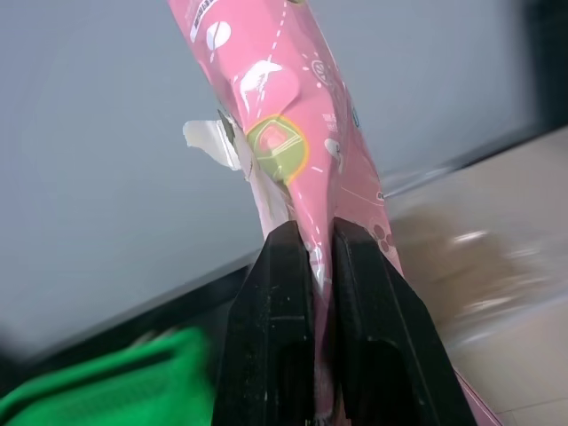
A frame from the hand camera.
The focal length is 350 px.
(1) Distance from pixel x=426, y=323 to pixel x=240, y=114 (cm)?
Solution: ~7.2 cm
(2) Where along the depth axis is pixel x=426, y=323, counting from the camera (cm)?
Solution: ~6.1 cm
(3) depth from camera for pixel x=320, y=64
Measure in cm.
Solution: ~9.8 cm
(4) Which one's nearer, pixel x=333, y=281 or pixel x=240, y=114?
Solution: pixel x=333, y=281
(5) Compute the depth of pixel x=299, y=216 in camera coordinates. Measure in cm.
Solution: ~7.6 cm
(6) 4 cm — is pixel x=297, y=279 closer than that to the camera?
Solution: no
